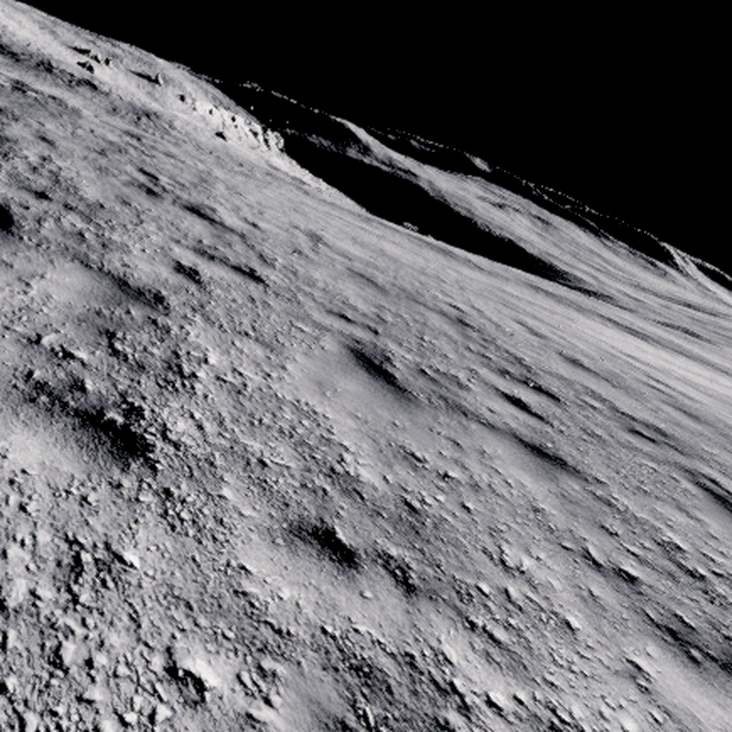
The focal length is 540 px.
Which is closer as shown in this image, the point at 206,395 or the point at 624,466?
the point at 206,395

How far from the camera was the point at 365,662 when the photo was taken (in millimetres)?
2452

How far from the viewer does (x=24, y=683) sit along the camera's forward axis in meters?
1.72

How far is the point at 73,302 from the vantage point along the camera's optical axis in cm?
410

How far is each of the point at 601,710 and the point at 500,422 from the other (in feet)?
10.2

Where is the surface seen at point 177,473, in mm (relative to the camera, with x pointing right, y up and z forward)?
(-1050, -587, 2962)

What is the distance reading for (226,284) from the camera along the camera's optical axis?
609cm

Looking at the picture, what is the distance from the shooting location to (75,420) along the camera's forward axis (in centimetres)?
294

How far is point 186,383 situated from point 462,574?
7.09ft

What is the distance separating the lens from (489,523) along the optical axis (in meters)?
3.95

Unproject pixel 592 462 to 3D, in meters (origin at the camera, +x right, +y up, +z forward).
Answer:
(2.21, -0.93, 5.86)

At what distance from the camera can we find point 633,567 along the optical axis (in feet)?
14.0

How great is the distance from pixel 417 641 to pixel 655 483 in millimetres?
4324

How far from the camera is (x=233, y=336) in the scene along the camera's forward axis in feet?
16.0

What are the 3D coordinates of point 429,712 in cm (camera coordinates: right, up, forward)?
(23, -138, 239)

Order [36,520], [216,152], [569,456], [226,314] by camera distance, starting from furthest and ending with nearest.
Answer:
[216,152] → [569,456] → [226,314] → [36,520]

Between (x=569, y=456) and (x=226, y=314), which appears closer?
(x=226, y=314)

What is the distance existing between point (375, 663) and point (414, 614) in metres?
0.43

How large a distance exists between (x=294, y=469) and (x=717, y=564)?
368cm

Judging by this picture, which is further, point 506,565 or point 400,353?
point 400,353

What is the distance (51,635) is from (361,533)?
1.72 metres

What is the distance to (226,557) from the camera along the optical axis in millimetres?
2596

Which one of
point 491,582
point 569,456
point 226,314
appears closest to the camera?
point 491,582
